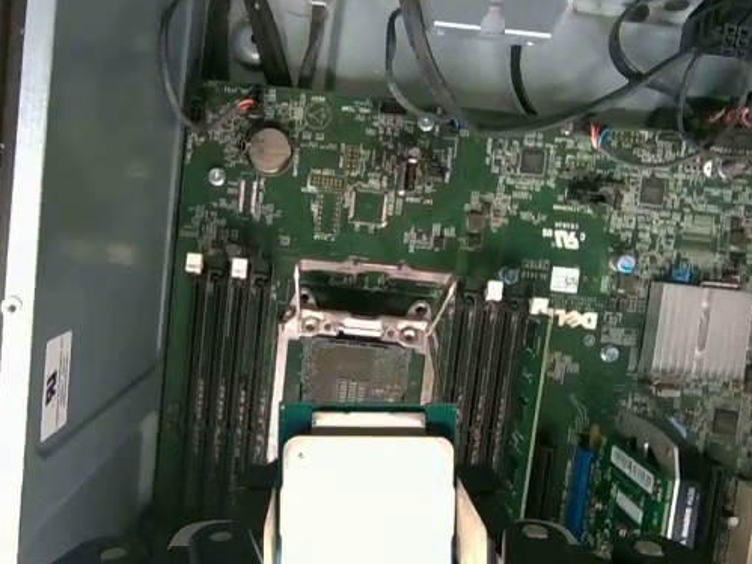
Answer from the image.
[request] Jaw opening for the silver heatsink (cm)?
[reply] 4.8
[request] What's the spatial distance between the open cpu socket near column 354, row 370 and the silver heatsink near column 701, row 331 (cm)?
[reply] 16.5
